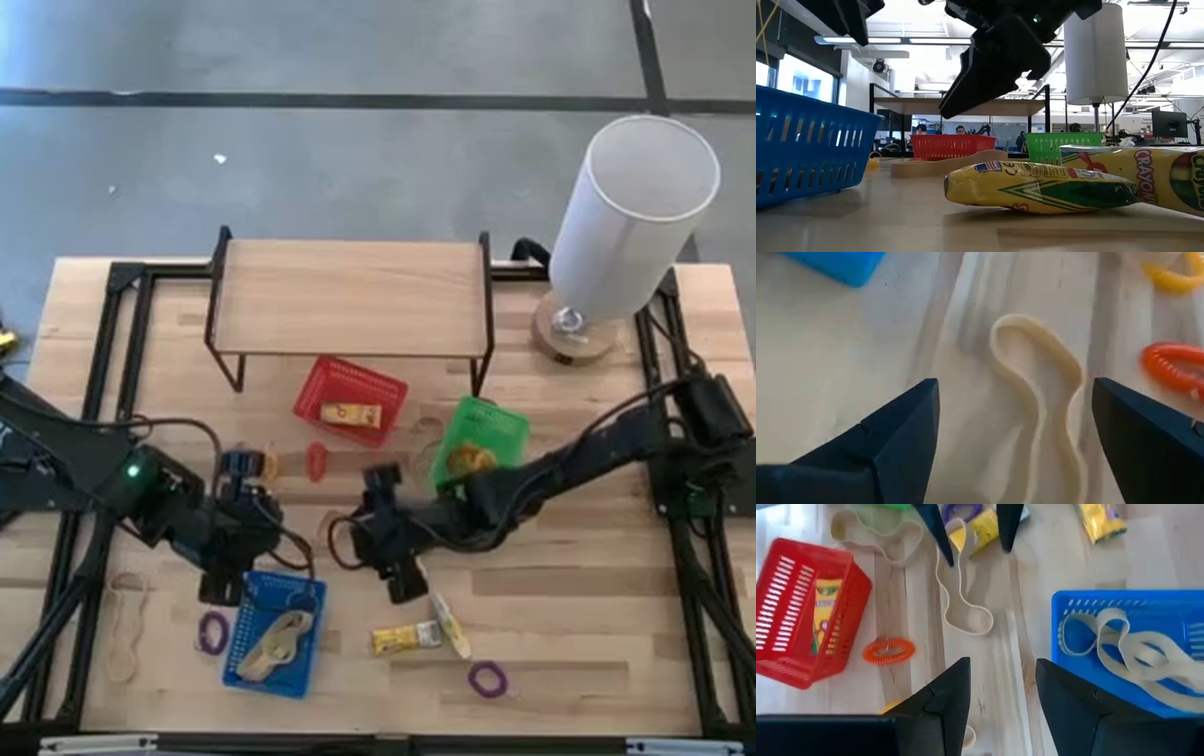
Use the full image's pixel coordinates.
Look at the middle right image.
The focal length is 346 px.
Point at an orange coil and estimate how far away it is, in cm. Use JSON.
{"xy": [1188, 365], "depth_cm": 22.1}
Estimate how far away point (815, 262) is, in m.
0.167
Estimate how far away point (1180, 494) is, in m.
0.066
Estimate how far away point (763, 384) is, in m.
0.155
